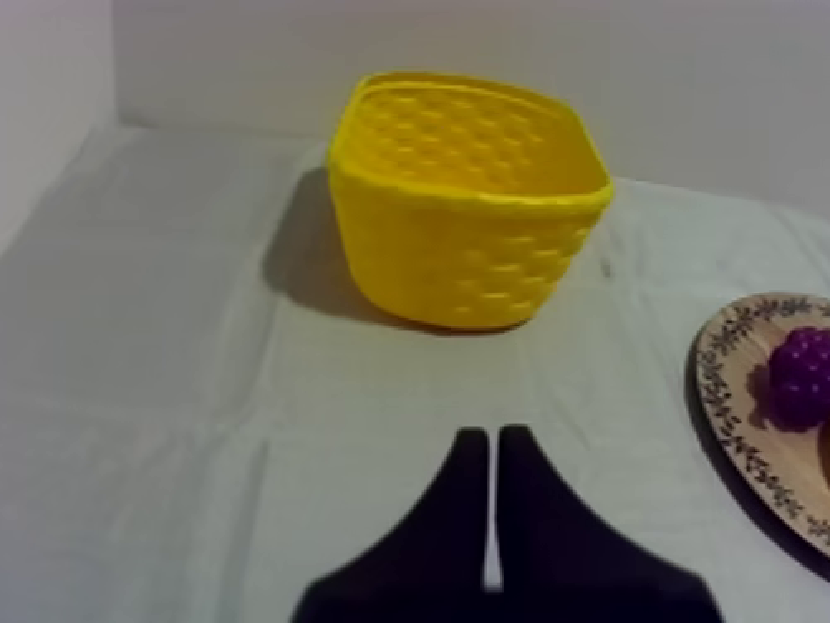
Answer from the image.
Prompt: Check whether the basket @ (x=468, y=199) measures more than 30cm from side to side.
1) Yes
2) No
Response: 2

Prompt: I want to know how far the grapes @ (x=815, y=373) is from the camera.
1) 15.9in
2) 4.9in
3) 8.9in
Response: 1

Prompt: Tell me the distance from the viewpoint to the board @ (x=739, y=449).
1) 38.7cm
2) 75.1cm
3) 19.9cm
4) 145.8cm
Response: 1

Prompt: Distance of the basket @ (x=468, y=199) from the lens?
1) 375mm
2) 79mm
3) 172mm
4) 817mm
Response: 1

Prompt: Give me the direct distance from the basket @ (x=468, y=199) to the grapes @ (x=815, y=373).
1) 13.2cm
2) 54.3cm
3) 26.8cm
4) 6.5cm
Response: 3

